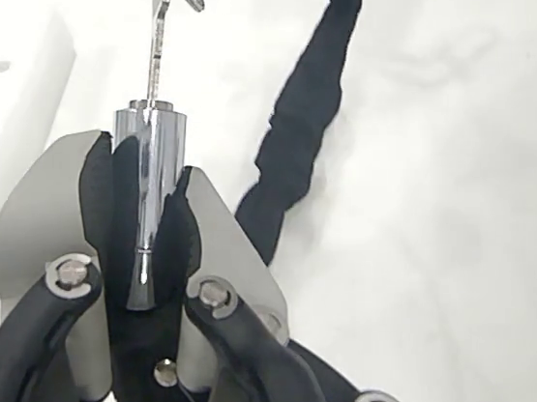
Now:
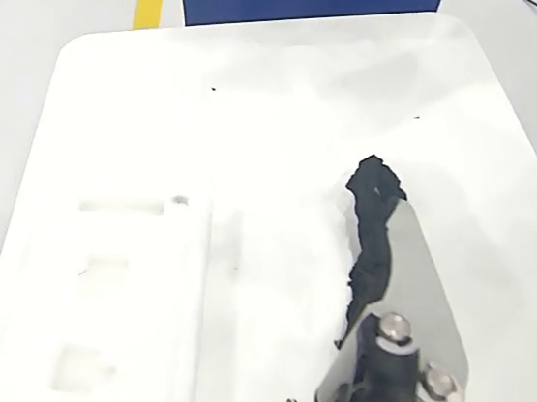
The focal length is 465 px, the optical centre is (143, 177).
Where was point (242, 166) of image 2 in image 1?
[122, 27]
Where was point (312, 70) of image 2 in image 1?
out of view
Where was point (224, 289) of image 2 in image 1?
hidden
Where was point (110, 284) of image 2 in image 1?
out of view
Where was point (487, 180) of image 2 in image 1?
[506, 10]
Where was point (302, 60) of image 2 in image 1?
out of view
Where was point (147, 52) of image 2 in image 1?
out of view
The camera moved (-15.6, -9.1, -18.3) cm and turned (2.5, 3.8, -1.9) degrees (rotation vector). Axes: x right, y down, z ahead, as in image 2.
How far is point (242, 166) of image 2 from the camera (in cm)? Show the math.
In image 1: (122, 27)
Lens distortion: small
Corrected for the turn = (122, 27) rotated by (-2.5, -3.8, 1.9) degrees = (96, 47)
Parallax in x = 96 - 242 = -146 px
Pixels from centre = 96 - 143 = -47 px
Depth = (focal length * move right - pixels from centre * move ahead) / parallax = (465 * (-15.6) - (-47) * (-18.3)) / (-146) = (-7254 - 860.1) / (-146) = -8114.1 / (-146) = 55.6 cm
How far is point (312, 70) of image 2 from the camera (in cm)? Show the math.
In image 1: out of view, so can't triangulate
Depth ~ 62.9 cm
